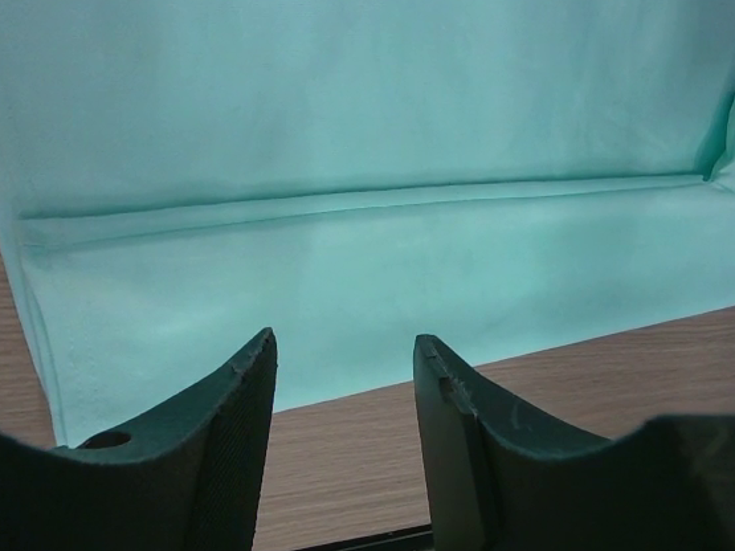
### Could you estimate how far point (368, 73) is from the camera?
23.2 cm.

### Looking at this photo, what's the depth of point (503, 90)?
About 26.0 cm.

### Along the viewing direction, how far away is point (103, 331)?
The depth is 22.1 cm.

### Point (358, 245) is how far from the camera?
About 25.4 cm from the camera.

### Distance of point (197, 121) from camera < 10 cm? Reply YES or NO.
NO.

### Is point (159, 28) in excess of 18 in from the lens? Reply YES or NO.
NO.

